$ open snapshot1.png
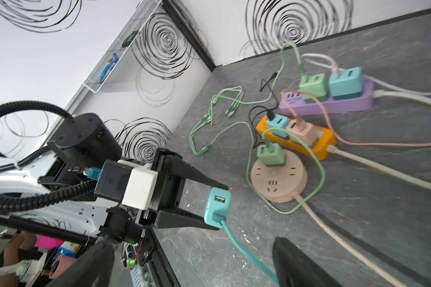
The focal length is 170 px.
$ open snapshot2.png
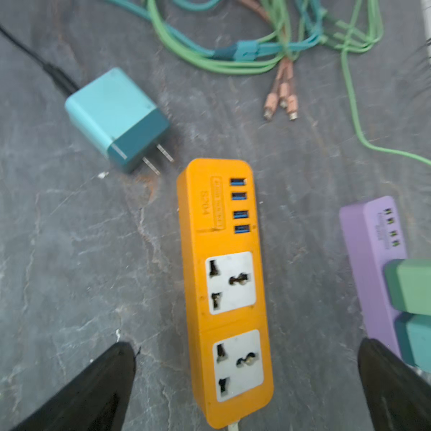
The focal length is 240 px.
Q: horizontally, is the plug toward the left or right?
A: Left
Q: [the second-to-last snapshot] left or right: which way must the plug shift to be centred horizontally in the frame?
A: Left
